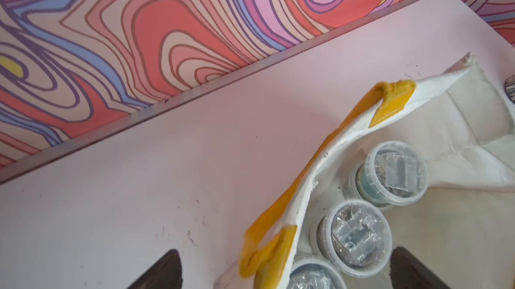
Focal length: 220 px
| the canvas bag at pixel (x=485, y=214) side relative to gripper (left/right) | right |
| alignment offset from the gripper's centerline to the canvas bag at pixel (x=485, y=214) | 0.207 meters right; 0.080 meters down |
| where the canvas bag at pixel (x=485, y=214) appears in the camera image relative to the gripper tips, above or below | above |
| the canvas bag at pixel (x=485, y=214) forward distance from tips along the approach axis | 0.106 meters |
